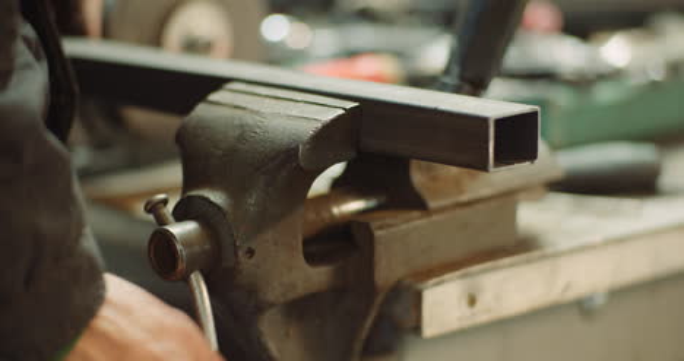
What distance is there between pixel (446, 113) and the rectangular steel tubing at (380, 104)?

60 mm

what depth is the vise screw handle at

942 mm

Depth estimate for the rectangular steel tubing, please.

980 mm

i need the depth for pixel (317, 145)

966 mm

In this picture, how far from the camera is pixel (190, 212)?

980 mm

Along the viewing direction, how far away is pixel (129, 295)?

907 mm

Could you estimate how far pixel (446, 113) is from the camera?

941 mm

